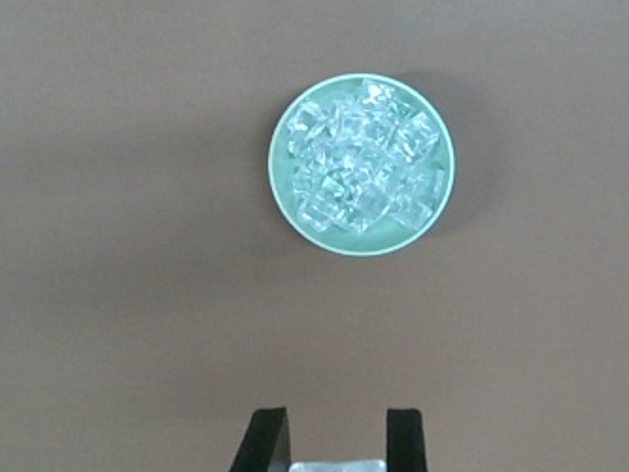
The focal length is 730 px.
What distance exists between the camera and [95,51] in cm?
57.6

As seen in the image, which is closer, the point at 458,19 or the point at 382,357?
the point at 458,19

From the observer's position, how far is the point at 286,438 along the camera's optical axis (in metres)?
0.192

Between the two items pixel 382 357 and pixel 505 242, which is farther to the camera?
pixel 382 357

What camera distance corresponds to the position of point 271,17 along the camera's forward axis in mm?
553

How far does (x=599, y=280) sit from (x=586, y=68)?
173mm

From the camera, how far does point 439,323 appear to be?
2.003ft

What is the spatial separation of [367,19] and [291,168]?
5.02 inches

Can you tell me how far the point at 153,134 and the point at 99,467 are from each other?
307 millimetres

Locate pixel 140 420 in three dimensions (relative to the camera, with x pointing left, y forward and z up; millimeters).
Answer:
(149, 666, -159)

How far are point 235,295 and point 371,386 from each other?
139 millimetres

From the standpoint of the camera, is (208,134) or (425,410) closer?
(208,134)

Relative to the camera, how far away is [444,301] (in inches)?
23.79

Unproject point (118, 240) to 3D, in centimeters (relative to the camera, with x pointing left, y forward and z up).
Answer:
(16.0, 61.9, -0.3)

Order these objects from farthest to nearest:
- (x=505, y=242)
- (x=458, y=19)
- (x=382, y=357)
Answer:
(x=382, y=357) → (x=505, y=242) → (x=458, y=19)

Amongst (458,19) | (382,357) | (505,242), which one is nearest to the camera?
(458,19)

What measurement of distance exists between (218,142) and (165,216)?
0.076 meters

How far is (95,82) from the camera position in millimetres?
583

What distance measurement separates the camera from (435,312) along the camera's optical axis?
60.8 centimetres

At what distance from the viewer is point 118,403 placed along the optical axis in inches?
26.11

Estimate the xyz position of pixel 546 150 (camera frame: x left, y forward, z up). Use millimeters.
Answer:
(-183, 559, 67)

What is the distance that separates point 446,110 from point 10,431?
0.473 metres

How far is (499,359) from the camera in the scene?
2.015ft
